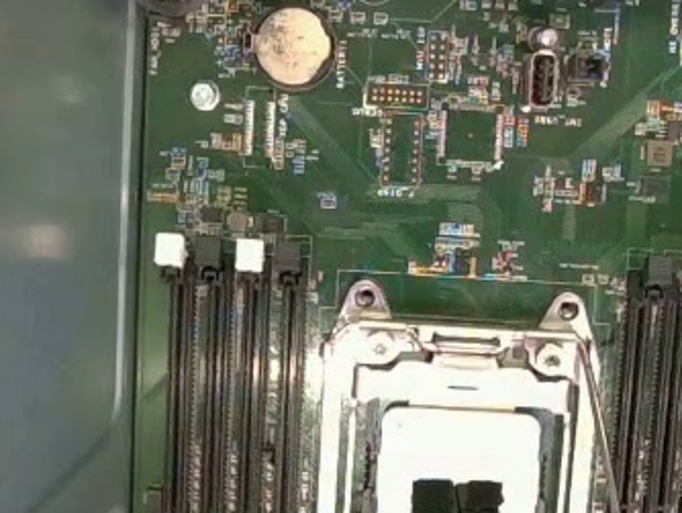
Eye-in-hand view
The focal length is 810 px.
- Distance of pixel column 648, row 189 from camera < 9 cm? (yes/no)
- No
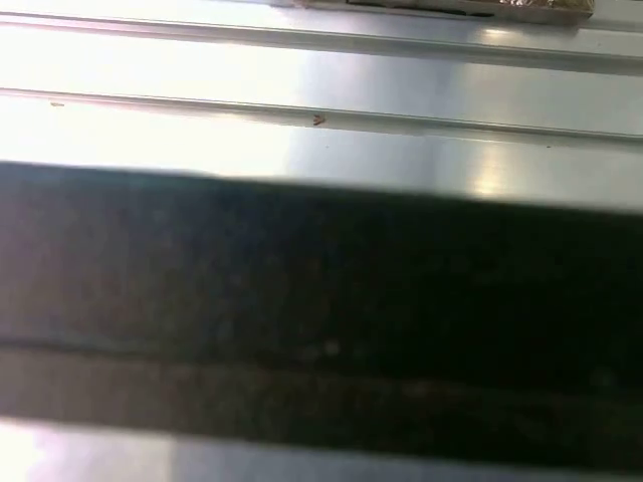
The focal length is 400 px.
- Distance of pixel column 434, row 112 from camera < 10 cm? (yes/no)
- No
